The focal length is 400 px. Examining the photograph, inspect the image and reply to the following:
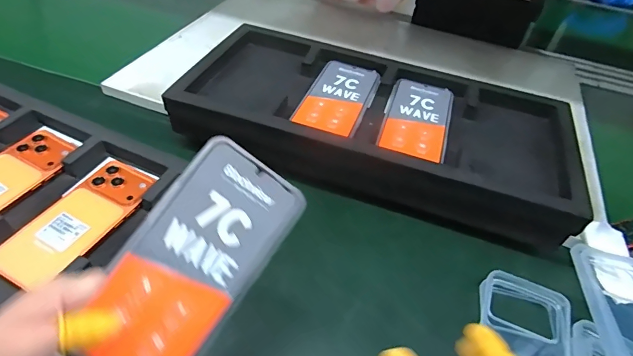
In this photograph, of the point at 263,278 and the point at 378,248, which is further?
the point at 378,248

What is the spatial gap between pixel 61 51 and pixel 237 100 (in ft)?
2.682

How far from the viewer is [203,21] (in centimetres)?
74.3

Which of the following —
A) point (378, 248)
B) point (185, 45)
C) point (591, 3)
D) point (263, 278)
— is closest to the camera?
point (263, 278)

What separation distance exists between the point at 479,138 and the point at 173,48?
52.2 cm

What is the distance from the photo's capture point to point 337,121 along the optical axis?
0.486 m

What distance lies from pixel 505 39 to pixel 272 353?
732 millimetres

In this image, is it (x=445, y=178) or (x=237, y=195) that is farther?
(x=445, y=178)

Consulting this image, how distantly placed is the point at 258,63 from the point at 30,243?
36.3 cm

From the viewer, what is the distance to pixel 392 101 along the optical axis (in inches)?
20.65

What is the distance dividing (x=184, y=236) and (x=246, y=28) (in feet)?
1.404

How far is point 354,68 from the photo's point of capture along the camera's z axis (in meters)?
0.568

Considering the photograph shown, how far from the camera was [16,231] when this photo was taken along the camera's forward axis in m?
0.404

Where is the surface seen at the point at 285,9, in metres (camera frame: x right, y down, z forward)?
(-0.064, -0.349, 0.830)

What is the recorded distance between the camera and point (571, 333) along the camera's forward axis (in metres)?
0.379

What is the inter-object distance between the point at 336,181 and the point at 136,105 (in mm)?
319

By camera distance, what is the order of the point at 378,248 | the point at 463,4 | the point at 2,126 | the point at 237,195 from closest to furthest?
1. the point at 237,195
2. the point at 378,248
3. the point at 2,126
4. the point at 463,4

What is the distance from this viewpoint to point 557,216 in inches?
15.87

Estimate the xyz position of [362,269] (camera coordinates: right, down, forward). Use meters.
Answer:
(0.048, 0.095, 0.418)

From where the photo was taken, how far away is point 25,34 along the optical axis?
40.31 inches

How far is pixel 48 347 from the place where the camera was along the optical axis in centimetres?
24.0

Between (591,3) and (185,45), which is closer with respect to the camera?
(185,45)

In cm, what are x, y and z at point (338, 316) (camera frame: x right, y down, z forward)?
(2.1, 13.5, 39.2)
